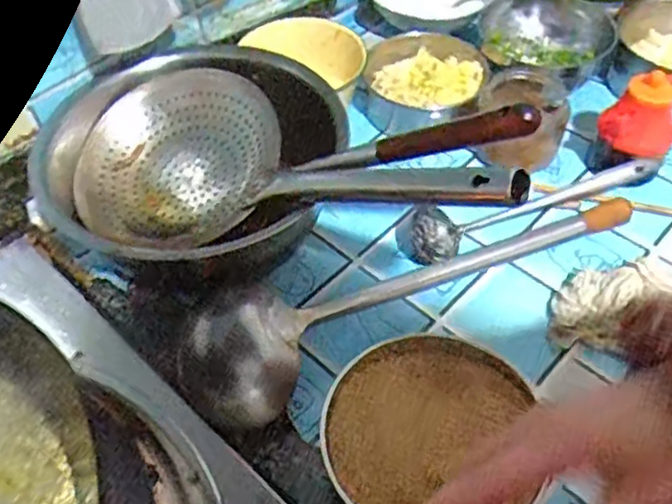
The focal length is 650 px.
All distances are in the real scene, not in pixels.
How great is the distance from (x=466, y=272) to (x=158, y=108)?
1.113 feet

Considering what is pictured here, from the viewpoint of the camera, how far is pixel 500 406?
0.457 m

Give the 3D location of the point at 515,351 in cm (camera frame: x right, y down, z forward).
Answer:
(17.1, 9.5, 61.9)

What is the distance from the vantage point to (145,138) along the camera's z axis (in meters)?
0.653

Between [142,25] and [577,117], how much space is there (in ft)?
1.540

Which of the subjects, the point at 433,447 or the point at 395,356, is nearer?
the point at 433,447

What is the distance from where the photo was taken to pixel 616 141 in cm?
64.1

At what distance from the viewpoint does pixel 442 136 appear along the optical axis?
44.7cm

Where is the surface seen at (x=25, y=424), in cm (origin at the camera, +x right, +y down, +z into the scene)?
(-19.4, 10.8, 40.7)

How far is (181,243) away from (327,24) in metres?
0.326

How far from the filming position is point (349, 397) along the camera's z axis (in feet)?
1.530

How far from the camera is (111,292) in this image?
602 millimetres

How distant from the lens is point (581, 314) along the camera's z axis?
1.830ft

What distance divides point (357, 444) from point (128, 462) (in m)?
0.160

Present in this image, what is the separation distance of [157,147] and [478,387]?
390 millimetres

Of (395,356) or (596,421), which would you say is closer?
(596,421)

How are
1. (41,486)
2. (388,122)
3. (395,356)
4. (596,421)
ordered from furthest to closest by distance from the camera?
(388,122) > (395,356) > (41,486) > (596,421)

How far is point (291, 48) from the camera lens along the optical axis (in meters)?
0.774

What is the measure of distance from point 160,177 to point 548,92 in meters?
0.417

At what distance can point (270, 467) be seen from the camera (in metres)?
0.500

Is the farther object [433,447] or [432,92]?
[432,92]

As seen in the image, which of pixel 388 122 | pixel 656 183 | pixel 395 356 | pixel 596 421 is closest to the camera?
pixel 596 421

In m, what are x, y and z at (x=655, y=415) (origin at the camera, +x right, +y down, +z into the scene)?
(0.127, 0.065, 0.260)
